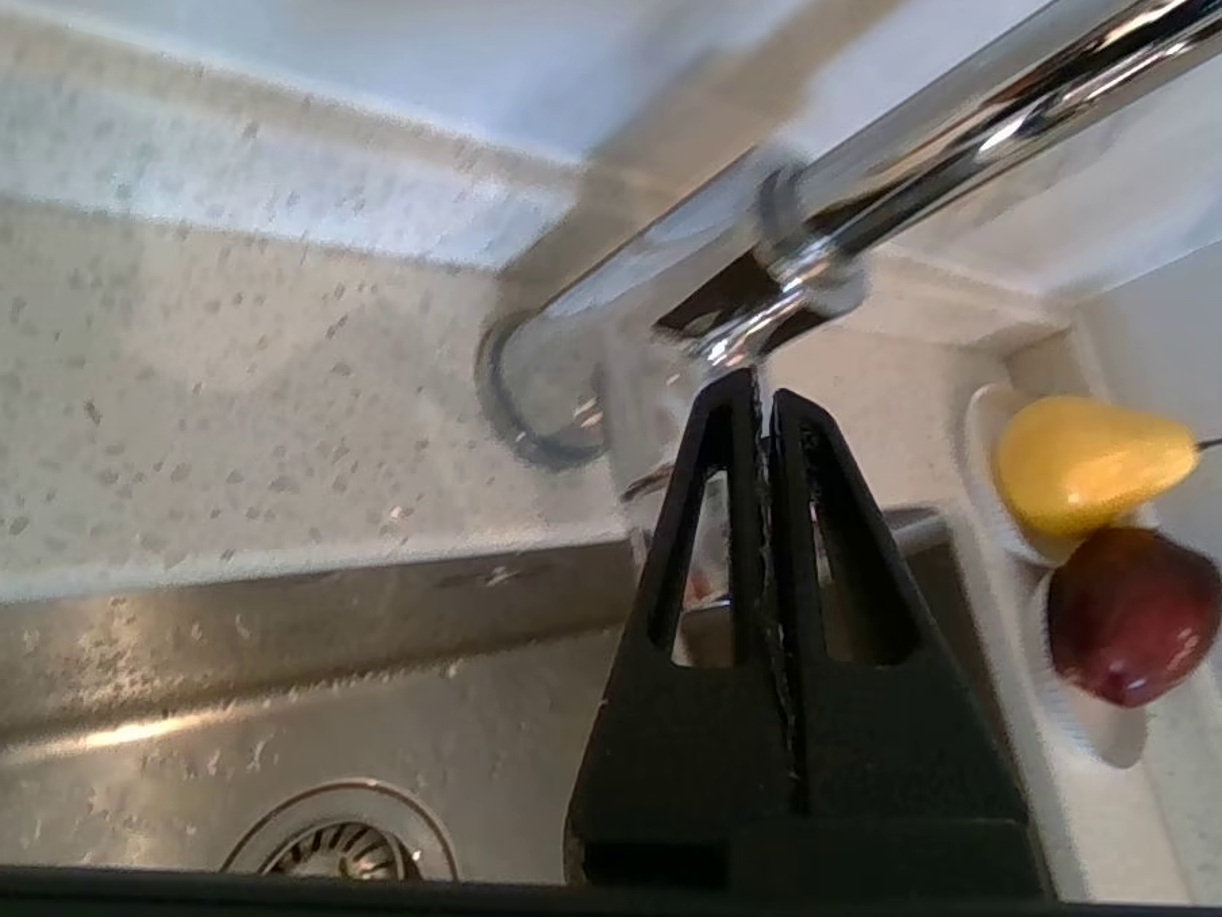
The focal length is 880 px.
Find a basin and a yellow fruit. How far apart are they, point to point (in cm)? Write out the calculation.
Basin: pixel (322, 725), depth ≈ 41.5 cm
Yellow fruit: pixel (1091, 455), depth ≈ 43.4 cm
Offset across the image ≈ 39.7 cm
Depth offset = 43.4 - 41.5 = 1.9 cm
Straight-line distance = √(offset across the image² + depth offset²) = √(39.7² + 1.9²) = 39.7 cm
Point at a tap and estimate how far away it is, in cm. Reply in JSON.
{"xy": [737, 272], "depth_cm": 21.4}
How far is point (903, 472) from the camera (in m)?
0.422
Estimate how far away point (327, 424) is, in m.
0.229
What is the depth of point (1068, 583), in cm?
43.2
